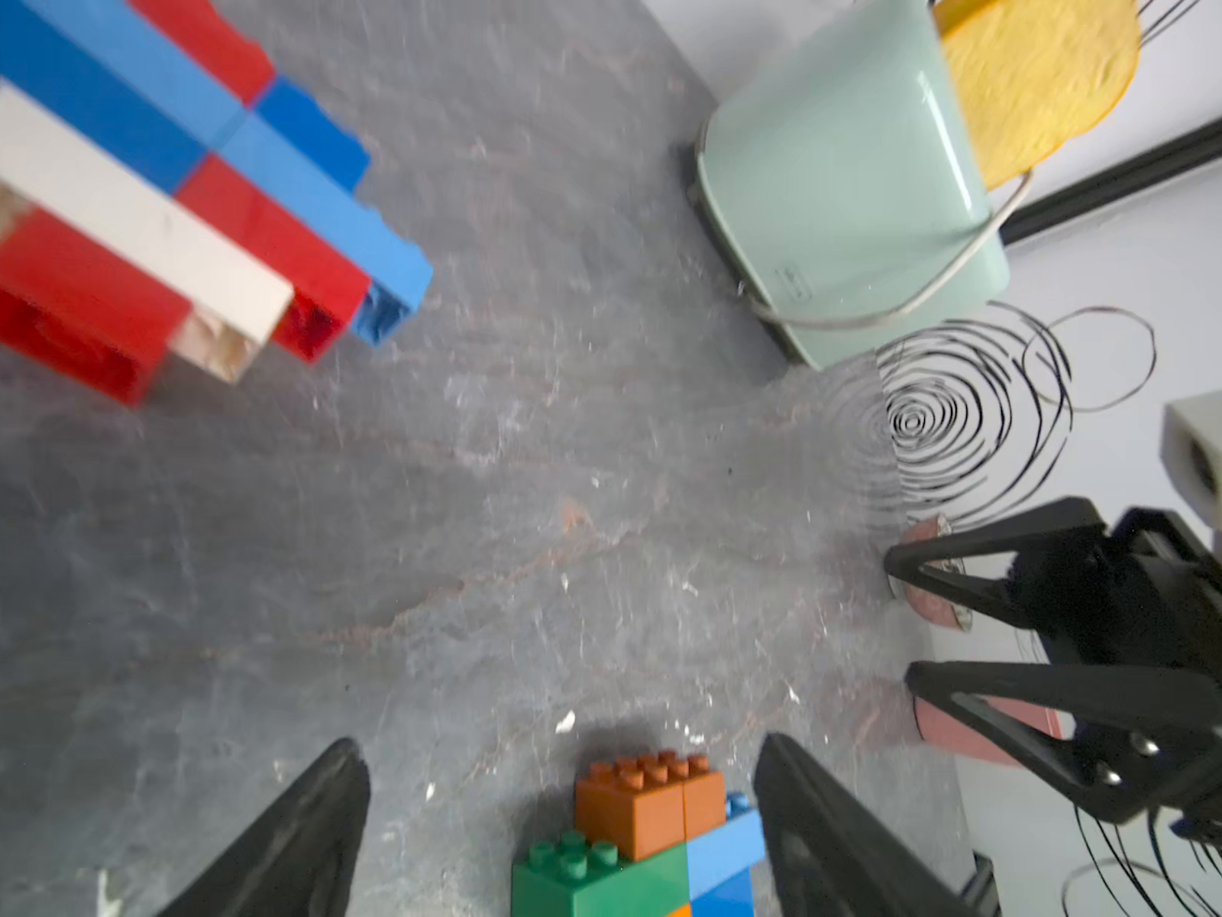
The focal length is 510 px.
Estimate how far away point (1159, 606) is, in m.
0.185
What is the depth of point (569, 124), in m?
0.314
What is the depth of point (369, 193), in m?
0.203
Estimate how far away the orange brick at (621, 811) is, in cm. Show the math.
Real size ~ 4.3 cm
Endpoints: (575, 819), (682, 801)
Size in the image = sqrt((682 - 575)**2 + (819 - 801)**2) = 109 px
Distance = focal length * real size / size in the image = 510 * 4.3 / 109 = 20.1 cm
